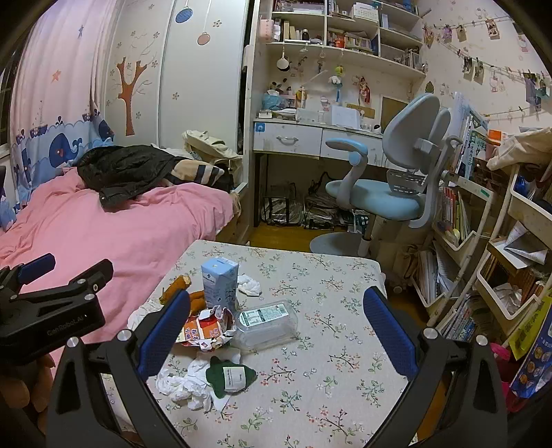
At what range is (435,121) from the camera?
522mm

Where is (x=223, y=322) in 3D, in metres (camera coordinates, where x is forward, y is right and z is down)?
(0.269, -0.072, 0.126)

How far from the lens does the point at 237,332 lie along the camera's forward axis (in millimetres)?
289

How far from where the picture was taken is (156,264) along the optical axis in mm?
465

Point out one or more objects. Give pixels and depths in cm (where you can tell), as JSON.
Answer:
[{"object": "blue desk chair", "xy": [390, 179], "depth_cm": 65.2}, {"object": "clear plastic box", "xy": [265, 322]}, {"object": "floral-cloth table", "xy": [328, 275], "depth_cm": 49.6}, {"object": "pink cover", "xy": [120, 227], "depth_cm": 50.1}, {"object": "torn orange-red wrapper", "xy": [205, 327], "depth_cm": 28.7}, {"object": "green wrapper", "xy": [230, 375], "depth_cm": 24.1}]

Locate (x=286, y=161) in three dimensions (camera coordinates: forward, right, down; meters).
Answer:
(1.740, 0.095, -0.600)

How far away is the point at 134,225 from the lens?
0.528 metres

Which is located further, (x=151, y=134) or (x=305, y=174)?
(x=305, y=174)

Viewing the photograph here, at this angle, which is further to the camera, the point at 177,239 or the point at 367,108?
the point at 367,108

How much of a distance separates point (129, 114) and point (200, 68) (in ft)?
2.097

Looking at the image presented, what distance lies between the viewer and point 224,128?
3.803 ft

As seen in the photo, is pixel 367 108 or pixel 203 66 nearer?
pixel 203 66

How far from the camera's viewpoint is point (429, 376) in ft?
0.137

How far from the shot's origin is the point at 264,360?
0.967ft

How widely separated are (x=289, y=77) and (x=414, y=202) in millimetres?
1425

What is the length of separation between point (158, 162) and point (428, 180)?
1086mm

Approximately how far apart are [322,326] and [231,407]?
0.221 meters

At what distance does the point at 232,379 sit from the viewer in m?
0.238
